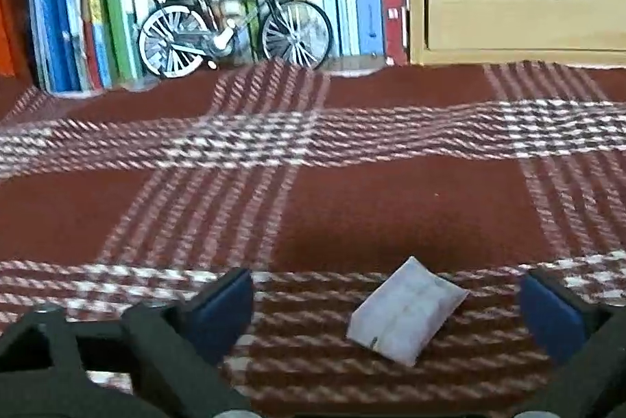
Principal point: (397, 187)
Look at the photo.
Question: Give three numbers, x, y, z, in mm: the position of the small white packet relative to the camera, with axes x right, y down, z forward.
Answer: [8, 52, 172]

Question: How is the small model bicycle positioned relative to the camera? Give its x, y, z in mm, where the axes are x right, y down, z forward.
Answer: [-179, -102, 416]

